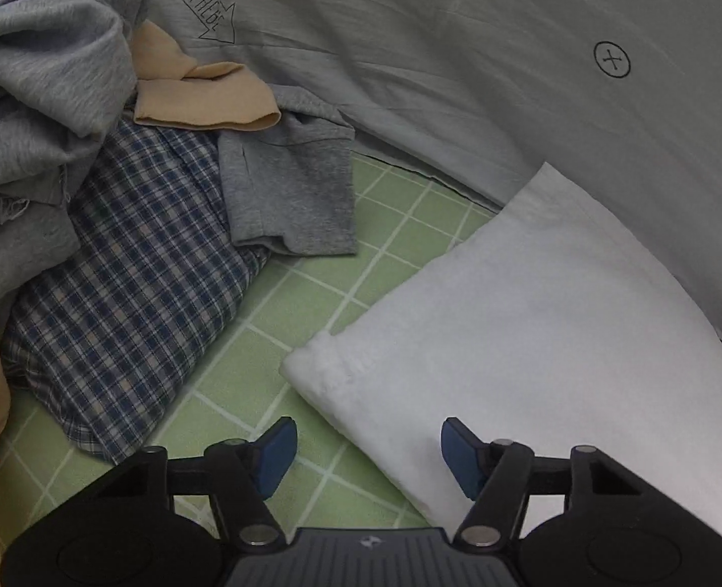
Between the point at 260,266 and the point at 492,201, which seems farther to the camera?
the point at 492,201

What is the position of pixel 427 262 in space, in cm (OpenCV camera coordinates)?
(4.3, -2.1, 24.7)

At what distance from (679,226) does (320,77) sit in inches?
13.66

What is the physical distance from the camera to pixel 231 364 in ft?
0.59

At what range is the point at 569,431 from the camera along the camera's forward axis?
0.585 ft

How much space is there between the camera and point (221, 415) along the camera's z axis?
16.3 cm

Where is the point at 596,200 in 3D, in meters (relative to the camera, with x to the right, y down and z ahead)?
(0.194, -0.083, 0.264)

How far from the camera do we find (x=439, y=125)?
0.985 feet

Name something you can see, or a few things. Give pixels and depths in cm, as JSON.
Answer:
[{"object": "grey sheet", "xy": [471, 70], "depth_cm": 25.4}, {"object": "green grid mat", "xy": [289, 323], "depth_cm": 20.2}, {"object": "loose plaid shirt", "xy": [133, 292], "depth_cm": 14.6}]

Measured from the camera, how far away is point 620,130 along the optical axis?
21.5 cm

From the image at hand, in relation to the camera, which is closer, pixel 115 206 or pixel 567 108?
pixel 115 206

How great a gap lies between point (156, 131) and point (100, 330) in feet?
0.36

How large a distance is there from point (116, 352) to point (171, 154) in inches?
4.16

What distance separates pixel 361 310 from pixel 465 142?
185mm

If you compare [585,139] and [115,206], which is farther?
[585,139]

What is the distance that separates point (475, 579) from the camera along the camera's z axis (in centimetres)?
4.4

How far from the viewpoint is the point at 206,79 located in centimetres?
23.0

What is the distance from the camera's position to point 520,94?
0.24 meters
